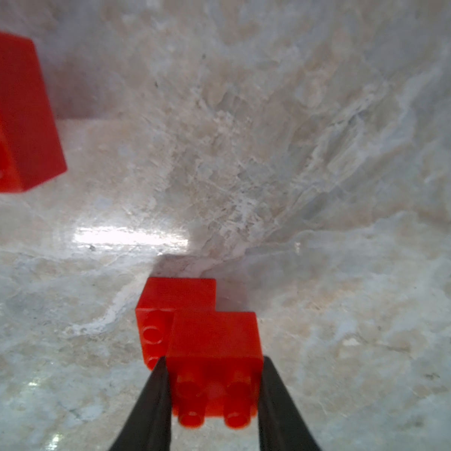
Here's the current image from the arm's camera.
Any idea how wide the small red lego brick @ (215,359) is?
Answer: 1.2 in
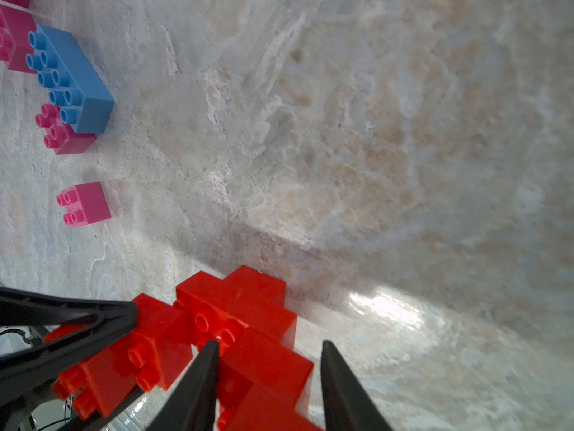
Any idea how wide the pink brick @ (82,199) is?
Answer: 1.3 in
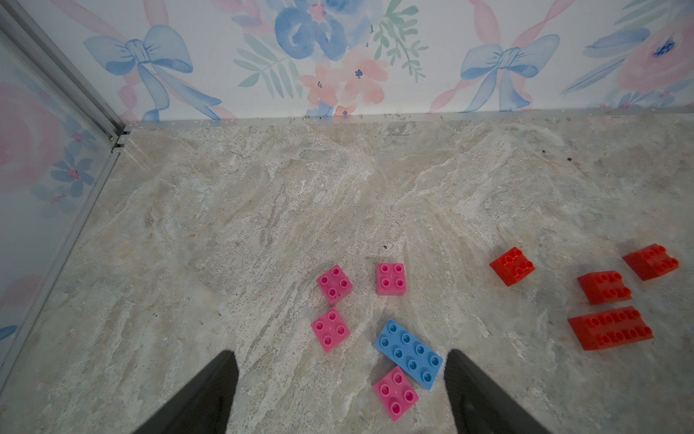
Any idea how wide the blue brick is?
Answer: 1.2 in
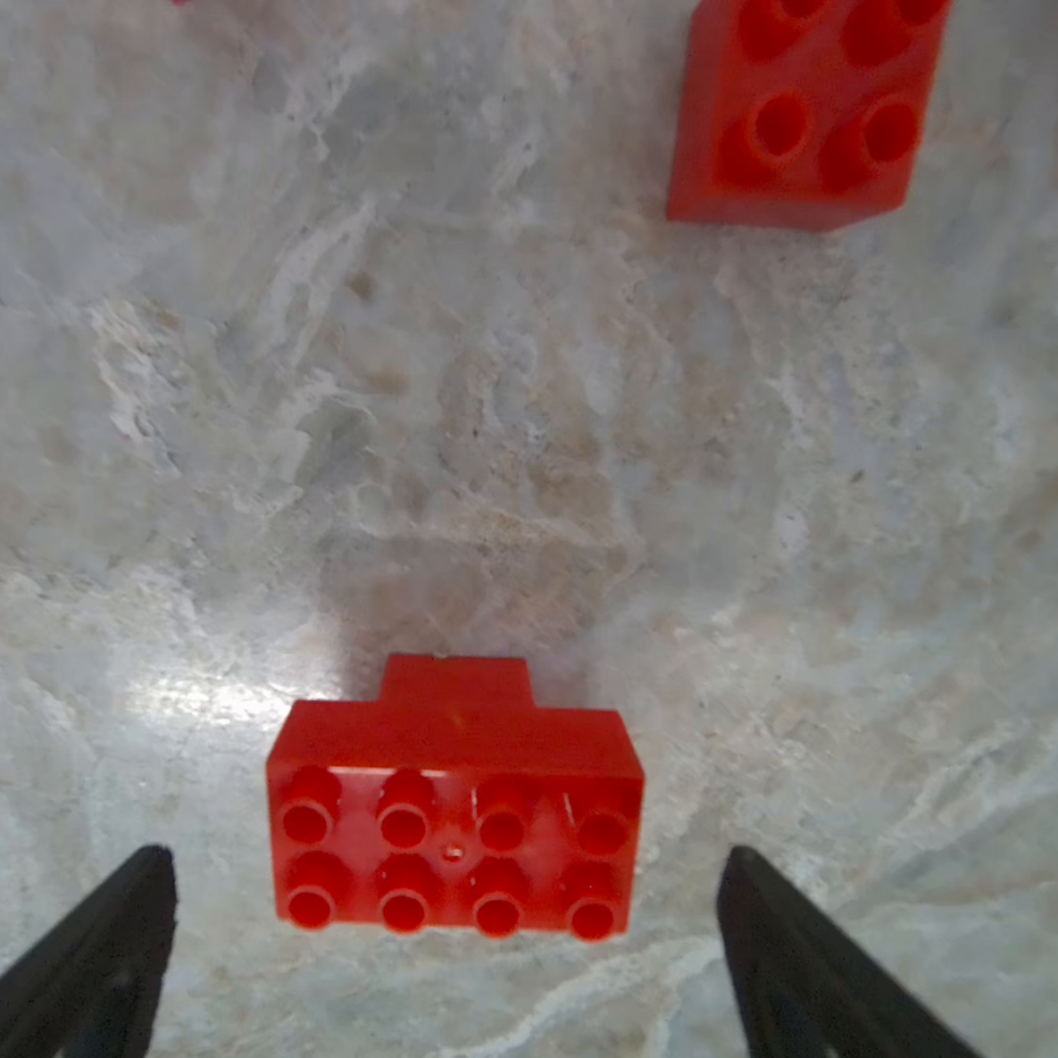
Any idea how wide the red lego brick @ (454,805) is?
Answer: 2.4 in
